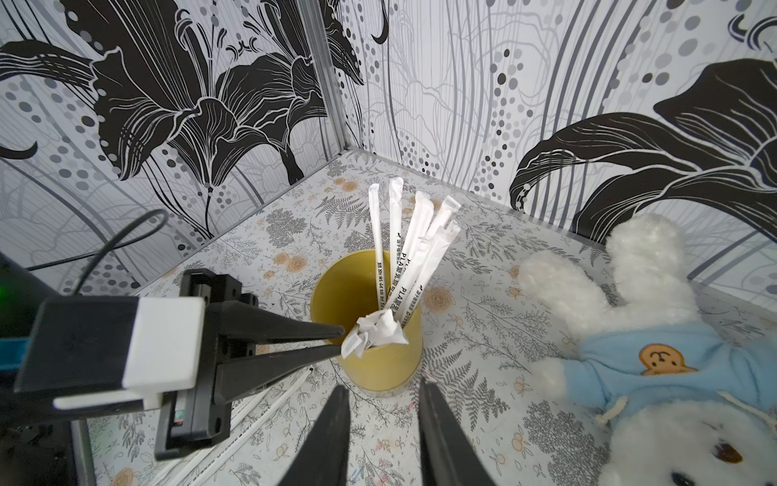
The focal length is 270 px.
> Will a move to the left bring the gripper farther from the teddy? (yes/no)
yes
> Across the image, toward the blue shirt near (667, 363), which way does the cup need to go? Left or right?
right
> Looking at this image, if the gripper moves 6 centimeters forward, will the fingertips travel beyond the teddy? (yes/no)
no
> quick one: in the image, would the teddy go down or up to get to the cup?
up
